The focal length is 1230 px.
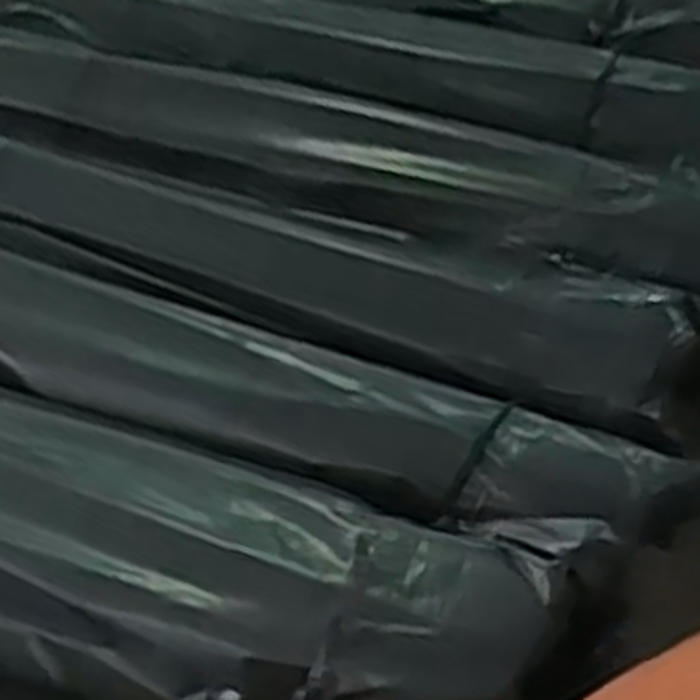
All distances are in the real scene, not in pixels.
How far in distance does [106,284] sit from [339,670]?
31.7 centimetres

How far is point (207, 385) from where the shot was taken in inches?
28.08

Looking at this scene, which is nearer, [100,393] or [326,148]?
[100,393]

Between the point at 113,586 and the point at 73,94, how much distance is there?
1.510 feet

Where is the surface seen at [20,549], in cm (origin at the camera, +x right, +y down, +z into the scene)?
(-16.5, 10.0, 59.9)

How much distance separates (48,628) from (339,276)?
300 millimetres

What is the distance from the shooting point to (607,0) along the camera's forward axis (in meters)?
1.273

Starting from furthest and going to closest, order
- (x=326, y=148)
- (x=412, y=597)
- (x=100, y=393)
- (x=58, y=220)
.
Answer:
(x=326, y=148)
(x=58, y=220)
(x=100, y=393)
(x=412, y=597)

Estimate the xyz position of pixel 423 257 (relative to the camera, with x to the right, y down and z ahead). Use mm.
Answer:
(48, -60, 830)

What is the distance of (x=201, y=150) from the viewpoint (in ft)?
3.007

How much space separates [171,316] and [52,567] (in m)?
0.197

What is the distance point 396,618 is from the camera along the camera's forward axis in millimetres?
573

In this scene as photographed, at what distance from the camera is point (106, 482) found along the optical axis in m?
0.635

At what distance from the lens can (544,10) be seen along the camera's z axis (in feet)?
4.022

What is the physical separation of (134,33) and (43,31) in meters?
0.073

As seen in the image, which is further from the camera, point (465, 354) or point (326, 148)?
point (326, 148)

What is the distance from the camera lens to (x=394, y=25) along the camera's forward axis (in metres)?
1.104

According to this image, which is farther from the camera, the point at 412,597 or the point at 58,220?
the point at 58,220

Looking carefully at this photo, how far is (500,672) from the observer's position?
57.1 centimetres

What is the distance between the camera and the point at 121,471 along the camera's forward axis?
0.640 meters

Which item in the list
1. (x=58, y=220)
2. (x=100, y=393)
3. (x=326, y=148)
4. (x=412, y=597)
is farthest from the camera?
(x=326, y=148)

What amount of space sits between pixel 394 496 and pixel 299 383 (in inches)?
3.63

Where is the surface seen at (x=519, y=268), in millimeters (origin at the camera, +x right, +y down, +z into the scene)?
(110, -51, 826)
